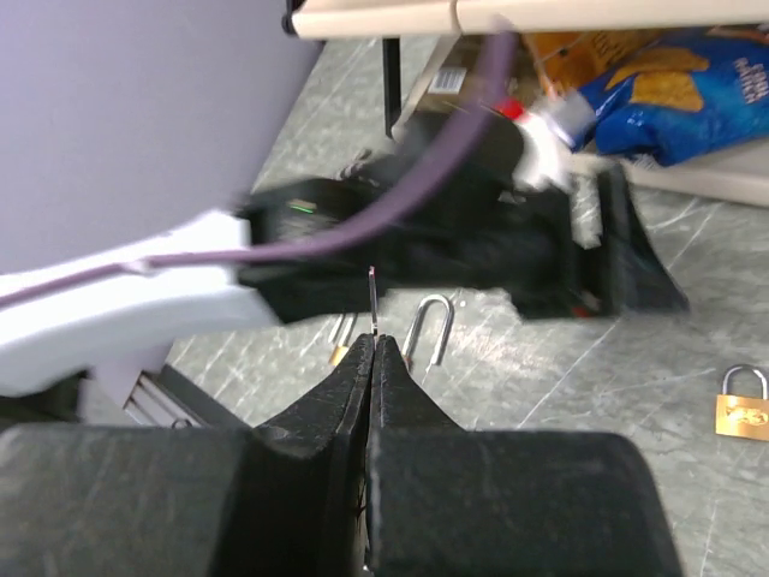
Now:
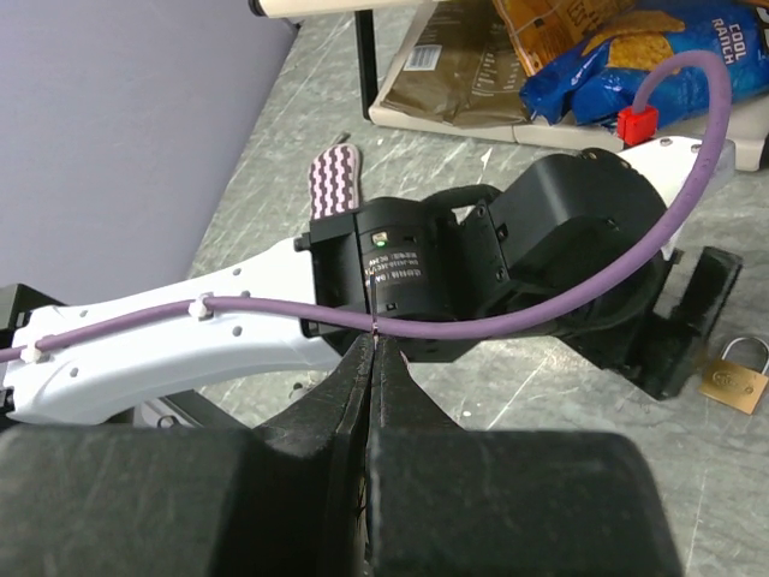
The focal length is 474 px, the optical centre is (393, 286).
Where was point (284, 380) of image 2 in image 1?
[298, 389]
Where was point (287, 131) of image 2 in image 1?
[310, 144]
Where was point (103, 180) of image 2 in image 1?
[130, 186]
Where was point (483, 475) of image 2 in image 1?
on the gripper
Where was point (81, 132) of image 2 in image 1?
[111, 139]
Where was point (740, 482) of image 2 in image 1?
[751, 514]
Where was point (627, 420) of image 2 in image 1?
[639, 446]
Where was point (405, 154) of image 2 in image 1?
hidden
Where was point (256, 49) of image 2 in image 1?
[282, 63]
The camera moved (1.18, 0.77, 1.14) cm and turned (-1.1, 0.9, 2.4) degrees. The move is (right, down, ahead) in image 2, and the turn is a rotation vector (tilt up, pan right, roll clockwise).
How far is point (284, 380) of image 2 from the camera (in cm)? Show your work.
Same point in image 1: (298, 389)
Lens distortion: small
Corrected for the turn = (298, 389) rotated by (1.1, -0.9, -2.4) degrees = (295, 384)
Parallax in x = 295 - 284 = 11 px
Pixels from centre = 295 - 393 = -98 px
Depth = (focal length * move right - pixels from centre * move ahead) / parallax = (474 * 1.18 - (-98) * 1.14) / 11 = (559.32 - (-111.72)) / 11 = 671.04 / 11 = 61.0 cm
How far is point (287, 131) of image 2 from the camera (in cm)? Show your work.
Same point in image 1: (310, 144)
Lens distortion: small
Corrected for the turn = (310, 144) rotated by (1.1, -0.9, -2.4) degrees = (296, 137)
Parallax in x = 296 - 287 = 9 px, too small to triangulate
Depth by eye ~ 80.8 cm
